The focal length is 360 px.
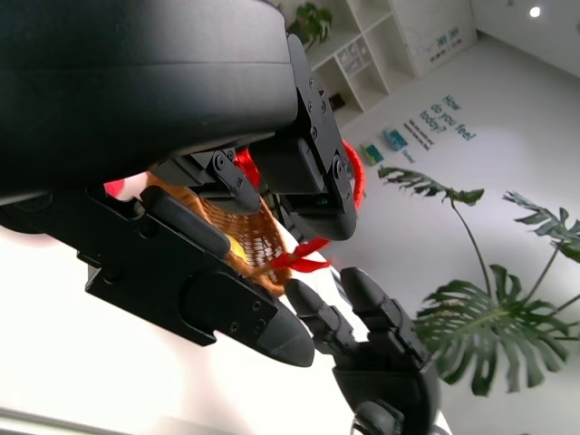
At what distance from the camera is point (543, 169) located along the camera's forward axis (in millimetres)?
2699

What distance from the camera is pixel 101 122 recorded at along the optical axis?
0.059 m

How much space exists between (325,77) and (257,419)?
4.168 m

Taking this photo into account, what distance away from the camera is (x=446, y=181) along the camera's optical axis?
3.099 meters

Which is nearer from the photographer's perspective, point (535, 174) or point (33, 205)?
point (33, 205)

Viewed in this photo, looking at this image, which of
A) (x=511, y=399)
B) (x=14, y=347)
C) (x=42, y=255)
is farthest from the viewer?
(x=511, y=399)

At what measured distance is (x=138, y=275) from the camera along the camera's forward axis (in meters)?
0.085

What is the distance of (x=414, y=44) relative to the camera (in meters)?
3.658

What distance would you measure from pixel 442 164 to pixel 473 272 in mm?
1059

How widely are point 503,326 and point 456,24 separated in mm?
3261

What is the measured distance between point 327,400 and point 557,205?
2.752 metres

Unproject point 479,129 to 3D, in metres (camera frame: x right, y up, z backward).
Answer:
(1.636, 0.785, -3.158)

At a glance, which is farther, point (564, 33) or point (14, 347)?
point (564, 33)

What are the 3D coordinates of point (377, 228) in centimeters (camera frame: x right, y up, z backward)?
(73.1, -9.8, -318.6)

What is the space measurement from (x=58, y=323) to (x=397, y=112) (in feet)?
13.033

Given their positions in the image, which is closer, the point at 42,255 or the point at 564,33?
the point at 42,255

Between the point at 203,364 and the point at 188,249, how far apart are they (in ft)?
0.907

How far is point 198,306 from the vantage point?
94 millimetres

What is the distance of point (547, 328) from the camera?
1.563 meters

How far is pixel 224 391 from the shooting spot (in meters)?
0.334

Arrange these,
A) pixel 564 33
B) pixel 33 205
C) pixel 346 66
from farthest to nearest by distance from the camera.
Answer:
pixel 346 66 > pixel 564 33 > pixel 33 205

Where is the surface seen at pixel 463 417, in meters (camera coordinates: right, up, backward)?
(1.060, -1.257, -2.237)

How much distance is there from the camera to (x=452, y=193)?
6.644ft
